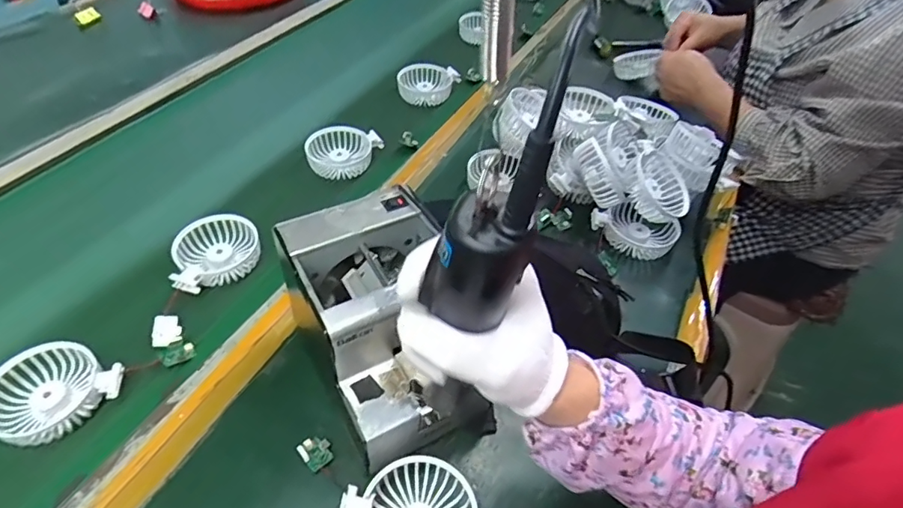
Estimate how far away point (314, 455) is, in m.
0.44
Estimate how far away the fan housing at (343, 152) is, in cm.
71.5
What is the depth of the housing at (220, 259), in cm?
57.7
